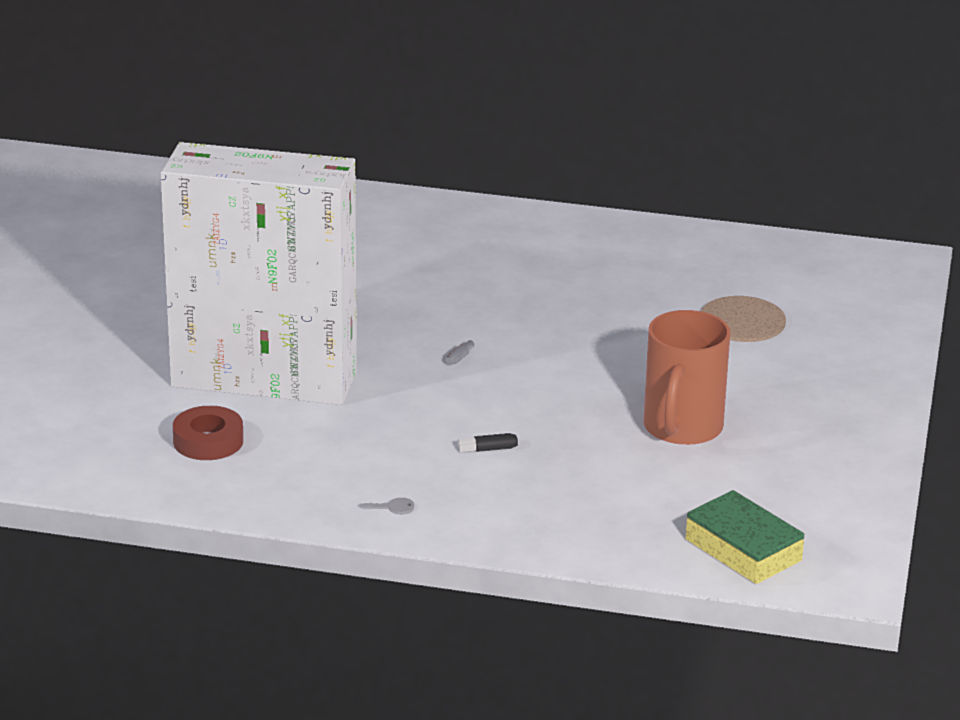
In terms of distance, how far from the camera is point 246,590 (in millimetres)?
3660

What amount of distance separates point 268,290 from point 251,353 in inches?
2.82

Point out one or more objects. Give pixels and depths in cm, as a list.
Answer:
- box [260, 272]: 249.3 cm
- plug [488, 442]: 248.2 cm

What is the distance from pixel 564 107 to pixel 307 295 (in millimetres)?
2510

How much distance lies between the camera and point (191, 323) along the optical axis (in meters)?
2.53

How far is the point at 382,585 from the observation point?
3675mm

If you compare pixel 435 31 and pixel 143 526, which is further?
pixel 435 31

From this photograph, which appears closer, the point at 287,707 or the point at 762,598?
the point at 762,598

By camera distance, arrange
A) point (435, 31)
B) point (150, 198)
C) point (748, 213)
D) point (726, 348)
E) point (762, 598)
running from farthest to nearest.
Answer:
1. point (435, 31)
2. point (748, 213)
3. point (150, 198)
4. point (726, 348)
5. point (762, 598)

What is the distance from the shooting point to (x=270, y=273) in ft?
8.18

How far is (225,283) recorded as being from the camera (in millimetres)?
2505

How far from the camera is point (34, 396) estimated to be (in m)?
2.56

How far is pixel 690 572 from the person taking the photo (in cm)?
233.0

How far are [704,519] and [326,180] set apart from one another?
0.46 m

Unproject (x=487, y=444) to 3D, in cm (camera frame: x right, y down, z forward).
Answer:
(0.7, 7.7, 248.1)

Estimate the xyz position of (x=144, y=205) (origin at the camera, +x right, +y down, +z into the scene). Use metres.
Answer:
(-0.355, -0.164, 2.888)

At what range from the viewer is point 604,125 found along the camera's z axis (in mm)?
4894

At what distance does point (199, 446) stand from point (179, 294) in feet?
0.50
